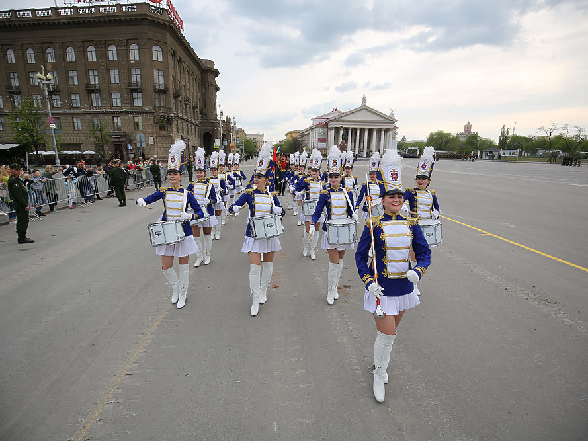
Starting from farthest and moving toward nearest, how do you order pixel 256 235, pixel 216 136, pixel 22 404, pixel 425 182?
pixel 216 136 > pixel 425 182 > pixel 256 235 > pixel 22 404

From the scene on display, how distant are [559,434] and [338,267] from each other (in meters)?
3.26

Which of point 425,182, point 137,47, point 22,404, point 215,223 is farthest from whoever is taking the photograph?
point 137,47

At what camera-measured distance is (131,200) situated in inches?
674

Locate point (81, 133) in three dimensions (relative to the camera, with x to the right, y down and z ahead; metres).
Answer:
(-33.66, -13.81, 48.25)

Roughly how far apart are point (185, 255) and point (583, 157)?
10117 cm

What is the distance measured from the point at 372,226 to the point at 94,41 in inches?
2380

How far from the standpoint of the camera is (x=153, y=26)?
152ft

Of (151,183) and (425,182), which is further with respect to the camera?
(151,183)

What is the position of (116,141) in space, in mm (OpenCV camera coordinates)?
(-27657, -12358, 47501)

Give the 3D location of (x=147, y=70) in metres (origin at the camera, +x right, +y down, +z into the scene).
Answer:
(-22.45, -22.95, 46.57)

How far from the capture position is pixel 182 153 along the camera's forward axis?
19.4 ft

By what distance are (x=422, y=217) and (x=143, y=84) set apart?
52.3 m

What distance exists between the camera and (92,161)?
4747cm

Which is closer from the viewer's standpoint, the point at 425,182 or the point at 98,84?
the point at 425,182

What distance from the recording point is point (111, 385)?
133 inches

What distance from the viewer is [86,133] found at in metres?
48.0

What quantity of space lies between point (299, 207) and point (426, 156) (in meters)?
8.05

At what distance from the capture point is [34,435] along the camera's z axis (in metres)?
2.80

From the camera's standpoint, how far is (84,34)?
153ft

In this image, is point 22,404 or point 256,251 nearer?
point 22,404

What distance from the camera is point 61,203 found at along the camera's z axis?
1517 cm

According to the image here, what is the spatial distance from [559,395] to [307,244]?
18.3 ft
